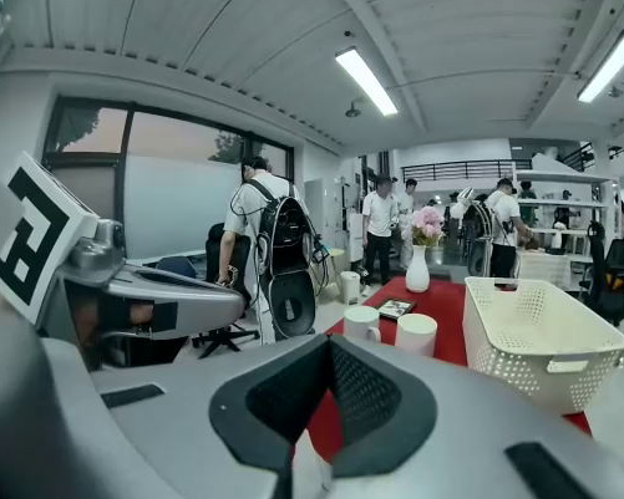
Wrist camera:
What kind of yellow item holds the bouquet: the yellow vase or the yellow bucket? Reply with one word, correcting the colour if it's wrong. White
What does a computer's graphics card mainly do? It processes and renders images for the display.
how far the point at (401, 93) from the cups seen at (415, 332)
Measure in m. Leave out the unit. 2.96
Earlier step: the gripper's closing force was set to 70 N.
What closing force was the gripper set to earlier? 70 N
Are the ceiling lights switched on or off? Switched on
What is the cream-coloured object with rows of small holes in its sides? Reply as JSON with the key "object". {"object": "basket"}
